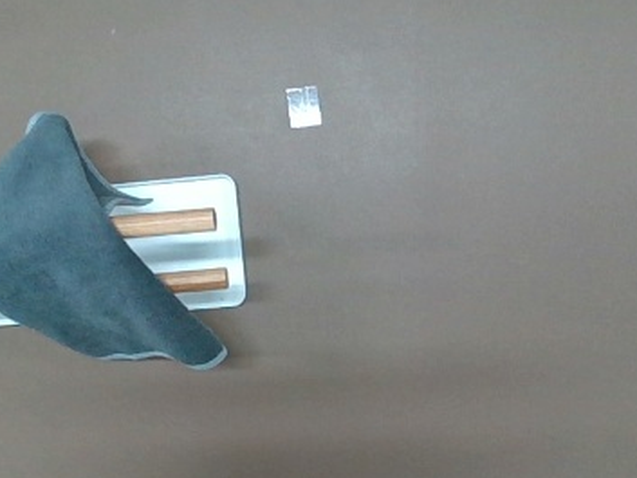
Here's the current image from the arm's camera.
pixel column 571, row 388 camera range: 0.572 meters
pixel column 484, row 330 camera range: 0.570 meters
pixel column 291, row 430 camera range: 0.572 meters
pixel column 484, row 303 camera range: 0.570 meters
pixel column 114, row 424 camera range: 0.571 meters
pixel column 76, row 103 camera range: 0.566 meters
